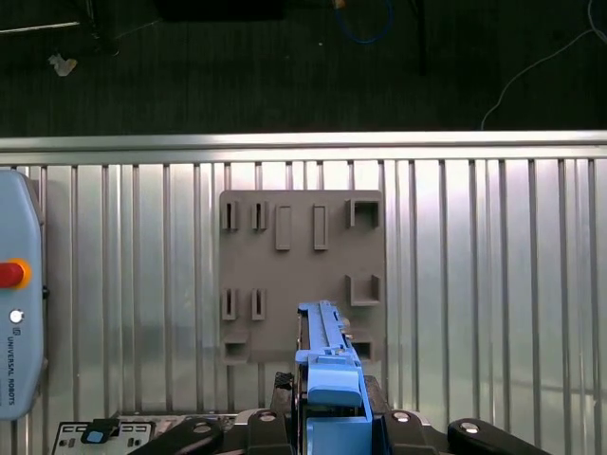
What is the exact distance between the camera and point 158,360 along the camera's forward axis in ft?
1.572

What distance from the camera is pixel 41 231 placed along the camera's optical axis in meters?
0.445

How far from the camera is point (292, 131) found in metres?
1.315

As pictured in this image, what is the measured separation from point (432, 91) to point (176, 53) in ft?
2.991

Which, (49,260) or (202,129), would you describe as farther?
(202,129)

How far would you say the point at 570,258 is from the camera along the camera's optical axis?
0.490m

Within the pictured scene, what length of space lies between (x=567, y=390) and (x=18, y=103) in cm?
169.4

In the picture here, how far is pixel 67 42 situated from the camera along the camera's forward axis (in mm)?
1297

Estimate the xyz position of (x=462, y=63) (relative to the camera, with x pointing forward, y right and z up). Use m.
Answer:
(1.323, 0.564, 0.599)

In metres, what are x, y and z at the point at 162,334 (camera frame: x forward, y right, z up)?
(0.479, -0.181, -0.131)

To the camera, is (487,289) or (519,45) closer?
(487,289)

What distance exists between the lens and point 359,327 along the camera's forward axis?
47.6 cm

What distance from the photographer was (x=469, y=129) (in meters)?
1.322

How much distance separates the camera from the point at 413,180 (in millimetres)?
489

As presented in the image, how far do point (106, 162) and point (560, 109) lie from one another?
1494 millimetres

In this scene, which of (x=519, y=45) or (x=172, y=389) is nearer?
(x=172, y=389)

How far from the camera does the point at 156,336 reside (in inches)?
18.87

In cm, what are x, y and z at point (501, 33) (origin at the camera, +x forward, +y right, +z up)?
(132.9, 70.7, 71.2)

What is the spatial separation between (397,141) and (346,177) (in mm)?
82

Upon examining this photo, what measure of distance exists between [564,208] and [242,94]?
1091mm

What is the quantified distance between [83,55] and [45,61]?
13.5 centimetres
